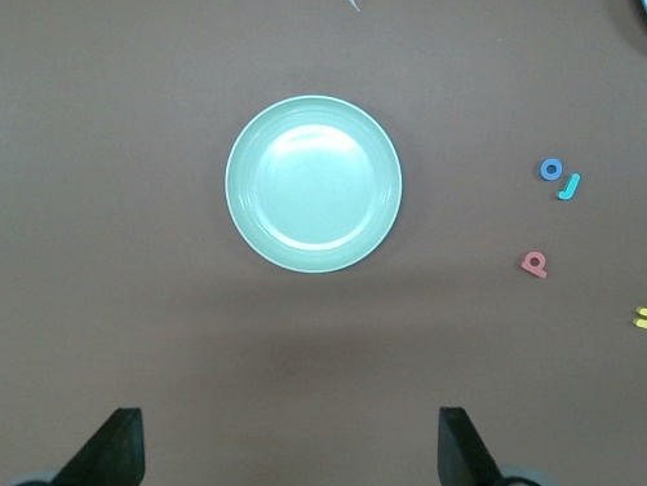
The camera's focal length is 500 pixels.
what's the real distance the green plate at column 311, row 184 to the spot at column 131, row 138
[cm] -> 21.8 centimeters
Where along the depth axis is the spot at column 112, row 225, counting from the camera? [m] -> 0.595 meters
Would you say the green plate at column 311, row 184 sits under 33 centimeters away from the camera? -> nope
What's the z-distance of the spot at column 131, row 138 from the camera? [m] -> 0.580 meters
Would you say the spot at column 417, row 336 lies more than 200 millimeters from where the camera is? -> yep
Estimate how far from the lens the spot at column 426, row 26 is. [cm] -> 55.4 centimeters
